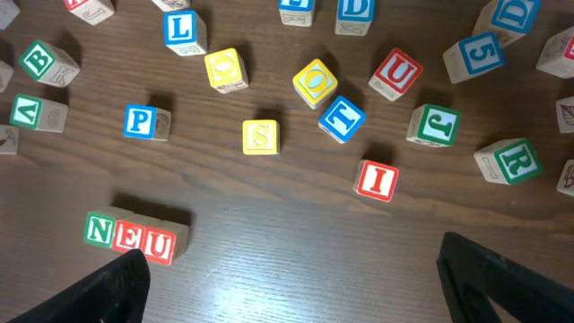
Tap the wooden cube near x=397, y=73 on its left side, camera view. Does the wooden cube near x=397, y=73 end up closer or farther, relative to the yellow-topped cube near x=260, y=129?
Farther
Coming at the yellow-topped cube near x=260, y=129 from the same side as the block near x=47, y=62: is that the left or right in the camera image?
Left
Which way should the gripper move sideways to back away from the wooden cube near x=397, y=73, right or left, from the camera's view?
Left
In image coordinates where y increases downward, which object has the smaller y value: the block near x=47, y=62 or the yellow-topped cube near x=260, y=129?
The block
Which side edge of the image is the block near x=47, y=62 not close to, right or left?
Right
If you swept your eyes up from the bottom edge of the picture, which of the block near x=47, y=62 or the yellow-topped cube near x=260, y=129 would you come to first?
The yellow-topped cube
